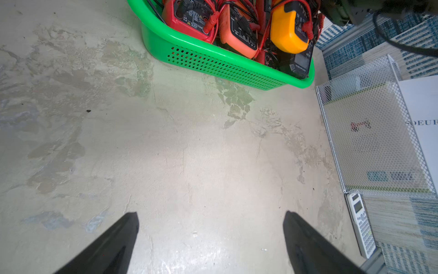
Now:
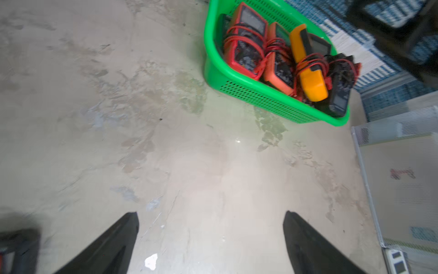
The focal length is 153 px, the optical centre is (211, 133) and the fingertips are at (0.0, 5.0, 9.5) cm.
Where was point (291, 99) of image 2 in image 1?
[254, 63]
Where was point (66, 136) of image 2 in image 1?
out of view
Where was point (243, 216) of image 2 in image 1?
[216, 203]
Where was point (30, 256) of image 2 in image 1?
out of view
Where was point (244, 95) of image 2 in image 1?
[199, 65]
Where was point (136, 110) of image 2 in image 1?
[46, 103]
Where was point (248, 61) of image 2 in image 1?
[196, 18]
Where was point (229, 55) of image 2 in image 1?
[168, 10]
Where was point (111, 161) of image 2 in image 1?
[15, 183]
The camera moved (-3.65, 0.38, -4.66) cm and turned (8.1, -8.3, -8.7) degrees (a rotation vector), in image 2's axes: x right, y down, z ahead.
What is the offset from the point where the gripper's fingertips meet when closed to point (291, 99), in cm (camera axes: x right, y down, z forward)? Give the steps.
Same point in image 1: (254, 63)
Lens distortion: small
Corrected for the turn = (254, 63) rotated by (-8.1, 8.3, 8.7) degrees = (285, 93)
Parallax in x = 285 - 291 = -6 px, too small to triangulate
Depth by eye ≈ 27.8 cm
Right of the camera ≈ 14.5 cm
Down from the camera ≈ -5.7 cm
From the fingertips = (right, down, depth) - fingertips = (14.5, -5.7, 27.8) - (0.0, 5.0, 9.5) = (14.5, -10.7, 18.3) cm
Is that point where the fingertips would close? no
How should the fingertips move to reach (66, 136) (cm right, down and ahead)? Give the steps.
Same point in image 1: out of view, so can't triangulate
Depth by eye ≈ 21.0 cm
Right of the camera = (x - centre x) * depth / focal length = (66 - 211) * 21.0 / 153 = -19.9 cm
Down from the camera = (y - centre y) * depth / focal length = (136 - 133) * 21.0 / 153 = 0.4 cm
From the fingertips = (right, down, depth) - fingertips = (-19.9, 0.4, 21.0) - (0.0, 5.0, 9.5) = (-19.9, -4.6, 11.5) cm
Is that point where the fingertips would close? no
